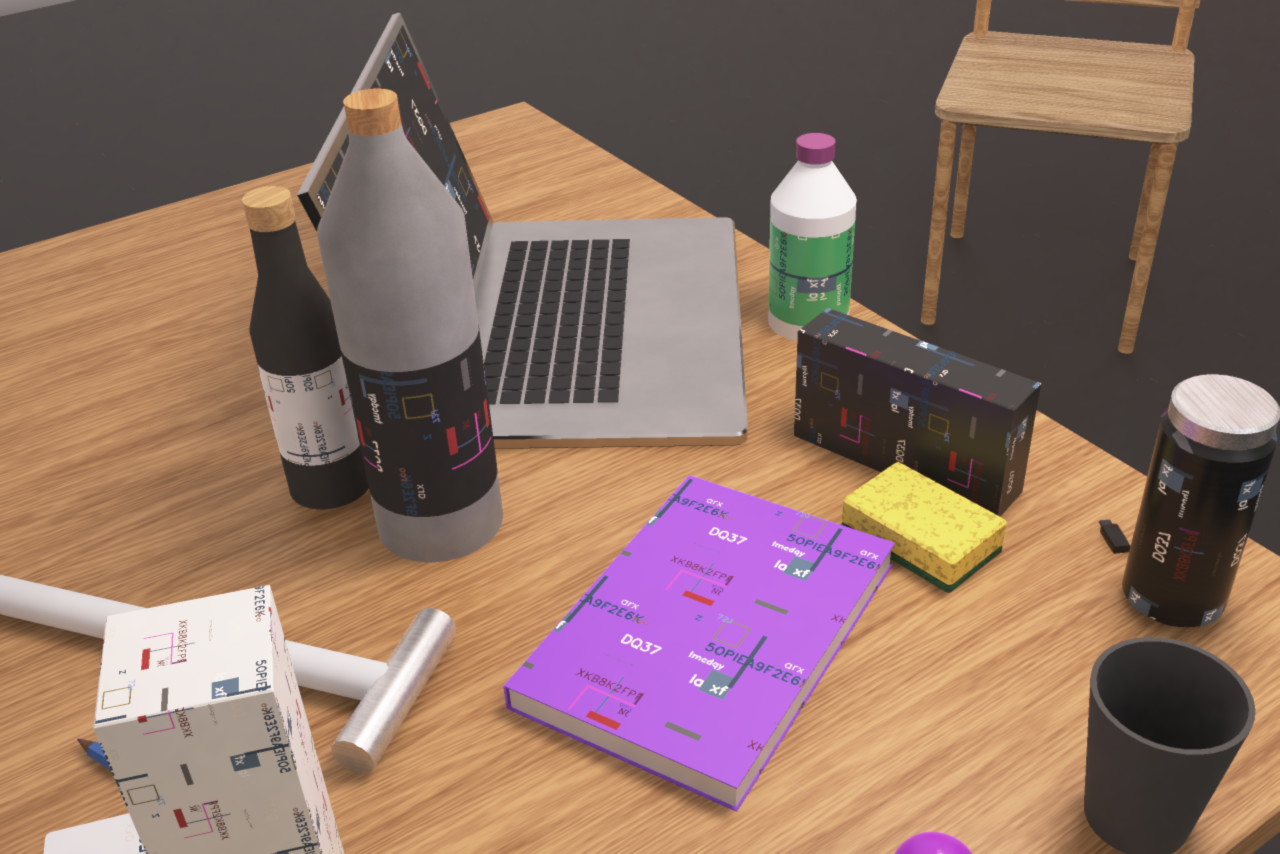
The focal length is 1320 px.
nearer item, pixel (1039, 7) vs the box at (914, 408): the box at (914, 408)
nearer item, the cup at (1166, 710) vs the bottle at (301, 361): the cup
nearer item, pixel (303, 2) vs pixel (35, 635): pixel (35, 635)
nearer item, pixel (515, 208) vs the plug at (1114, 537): the plug at (1114, 537)
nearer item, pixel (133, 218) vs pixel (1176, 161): pixel (133, 218)
